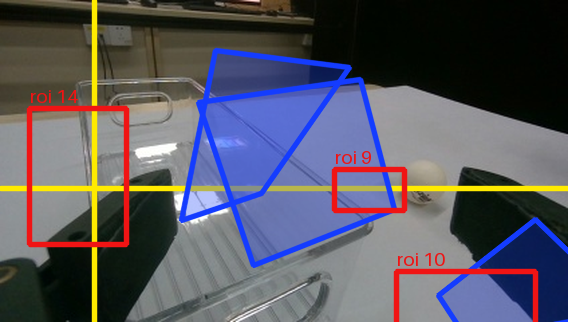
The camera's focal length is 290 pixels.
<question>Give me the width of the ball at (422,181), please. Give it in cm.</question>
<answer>3.9</answer>
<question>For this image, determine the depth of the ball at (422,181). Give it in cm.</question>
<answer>24.7</answer>
